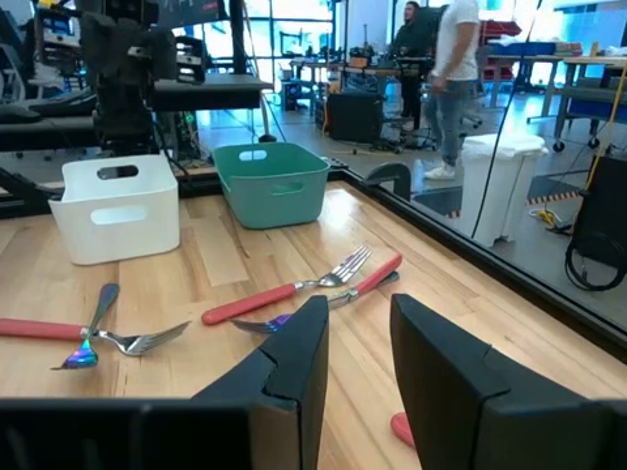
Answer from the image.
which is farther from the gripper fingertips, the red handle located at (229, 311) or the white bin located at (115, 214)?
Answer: The white bin.
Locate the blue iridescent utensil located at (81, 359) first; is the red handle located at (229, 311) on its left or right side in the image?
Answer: Right.
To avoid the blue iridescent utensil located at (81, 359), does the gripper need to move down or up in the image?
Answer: Up.
